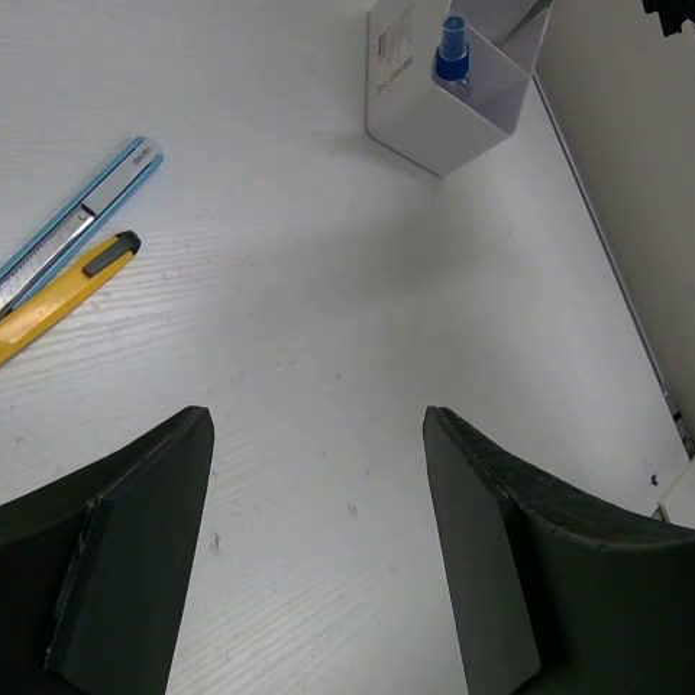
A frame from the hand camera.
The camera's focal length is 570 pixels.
Which direction on screen, down or up, brings the blue-capped bottle located at (451, 60) to the silver-blue pen located at (67, 233)?
1. up 2. down
2
From the wrist camera's view, toward which side should the short yellow stick located at (52, 300) be moved to get in line with the gripper?
1. right 2. left
1
Quick check: is the white container located at (429, 118) more than 5 in away from the fingertips on the gripper, as the crow flies?
1. Yes 2. No
1
To get the silver-blue pen located at (67, 233) over to the white container located at (429, 118), would it have to go right or left in the image?
1. right 2. left
1
Quick one: in the image, is the white container located at (429, 118) down or up from the short yellow stick located at (52, 300)?
1. down 2. up
2
